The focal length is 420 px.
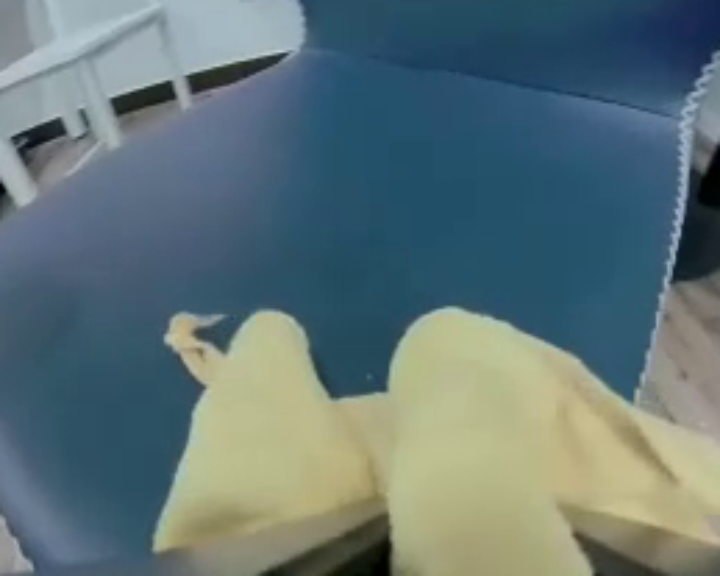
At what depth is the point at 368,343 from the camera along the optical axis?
0.16 metres

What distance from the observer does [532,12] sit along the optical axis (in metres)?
0.24

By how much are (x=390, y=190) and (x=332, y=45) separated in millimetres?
236

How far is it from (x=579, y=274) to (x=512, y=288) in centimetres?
3.1

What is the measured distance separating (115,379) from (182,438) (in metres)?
0.05

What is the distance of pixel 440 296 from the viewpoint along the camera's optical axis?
170mm

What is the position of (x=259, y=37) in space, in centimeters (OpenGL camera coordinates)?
(-44.6, 99.9, -159.7)

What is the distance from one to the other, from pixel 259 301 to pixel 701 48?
0.29m

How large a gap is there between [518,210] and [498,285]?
51 millimetres

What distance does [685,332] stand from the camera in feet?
1.85

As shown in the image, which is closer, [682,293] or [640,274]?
[640,274]

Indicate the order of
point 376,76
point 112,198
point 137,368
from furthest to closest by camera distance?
1. point 376,76
2. point 112,198
3. point 137,368

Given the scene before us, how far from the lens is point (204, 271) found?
8.16 inches

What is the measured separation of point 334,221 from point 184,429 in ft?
0.39

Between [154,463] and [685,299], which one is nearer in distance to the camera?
[154,463]

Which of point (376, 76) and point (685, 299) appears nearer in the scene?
point (376, 76)

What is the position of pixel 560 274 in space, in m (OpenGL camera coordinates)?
(0.085, 0.006, -0.165)

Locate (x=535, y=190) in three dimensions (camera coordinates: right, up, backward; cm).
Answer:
(9.0, 5.2, -20.2)

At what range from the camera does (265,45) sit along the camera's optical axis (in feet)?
5.32

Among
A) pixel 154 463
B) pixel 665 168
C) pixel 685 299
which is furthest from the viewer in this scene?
pixel 685 299

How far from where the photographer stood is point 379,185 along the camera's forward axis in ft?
0.75

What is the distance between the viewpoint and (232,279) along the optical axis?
0.20 metres

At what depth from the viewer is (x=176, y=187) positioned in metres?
0.26
